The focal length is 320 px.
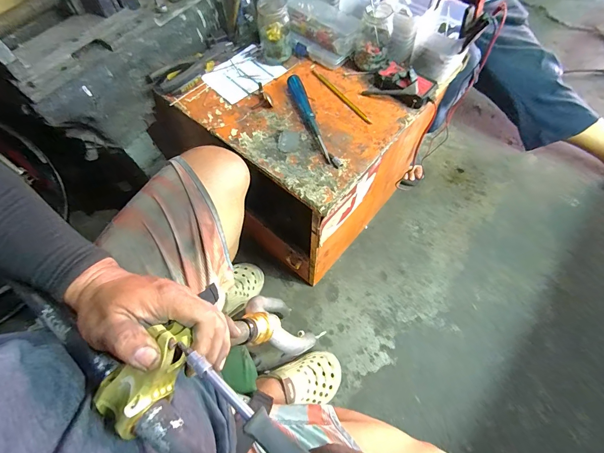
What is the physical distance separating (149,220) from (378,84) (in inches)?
18.87

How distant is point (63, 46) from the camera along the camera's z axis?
0.547 metres

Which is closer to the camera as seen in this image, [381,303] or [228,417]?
[228,417]

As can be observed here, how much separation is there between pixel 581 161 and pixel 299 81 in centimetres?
111.6

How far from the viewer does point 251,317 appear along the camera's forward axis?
46.9 cm

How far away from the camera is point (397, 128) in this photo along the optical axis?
0.594 metres

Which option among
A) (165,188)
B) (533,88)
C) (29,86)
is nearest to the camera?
(165,188)

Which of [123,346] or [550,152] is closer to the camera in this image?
[123,346]

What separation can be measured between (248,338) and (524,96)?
1.129 metres

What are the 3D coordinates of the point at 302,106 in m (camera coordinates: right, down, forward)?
(0.000, -0.221, 0.597)

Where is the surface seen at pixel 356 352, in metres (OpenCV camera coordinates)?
(0.145, 0.339, 0.871)

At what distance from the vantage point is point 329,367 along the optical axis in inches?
31.83

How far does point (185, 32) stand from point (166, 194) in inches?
15.24

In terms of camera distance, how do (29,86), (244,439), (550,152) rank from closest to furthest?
(244,439), (29,86), (550,152)

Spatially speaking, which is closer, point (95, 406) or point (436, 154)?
point (95, 406)

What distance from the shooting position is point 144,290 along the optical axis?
288mm

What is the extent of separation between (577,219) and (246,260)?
3.486 feet

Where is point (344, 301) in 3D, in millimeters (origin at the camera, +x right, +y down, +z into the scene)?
(122, 216, 930)

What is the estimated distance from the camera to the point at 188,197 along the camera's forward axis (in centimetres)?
46.4

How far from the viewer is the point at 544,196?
42.72 inches

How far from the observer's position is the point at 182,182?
0.470 metres

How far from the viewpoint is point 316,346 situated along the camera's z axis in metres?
0.879

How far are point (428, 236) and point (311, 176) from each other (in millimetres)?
613
